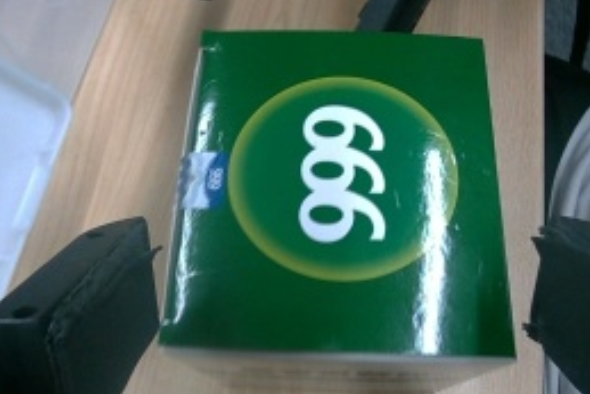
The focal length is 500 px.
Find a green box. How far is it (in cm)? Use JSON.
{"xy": [338, 263], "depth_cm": 10.9}
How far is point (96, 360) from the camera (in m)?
0.07
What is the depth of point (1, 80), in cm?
13.7
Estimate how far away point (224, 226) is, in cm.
11.0
